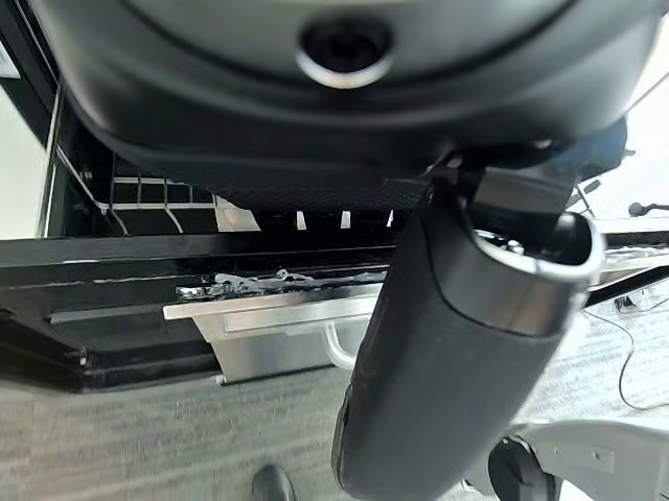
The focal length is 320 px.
Say which is more distant from the camera: the spot at pixel column 178, row 124 or the spot at pixel column 523, row 389.
The spot at pixel column 523, row 389
Can you measure the spot at pixel column 523, row 389 to the spot at pixel column 423, row 356?
2.4 cm
So how far is the spot at pixel column 227, row 183 from the spot at pixel column 178, row 124?
1.8 cm
Say the depth of the spot at pixel column 366, row 118.
5.1 cm
Tell me the distance from the viewpoint to the spot at pixel column 423, row 356.
7.2 cm
Distance, the spot at pixel column 475, row 230 to the spot at pixel column 366, row 118?
3.2 cm
What's the distance from my viewpoint to the spot at pixel column 227, row 183?
6.9 cm
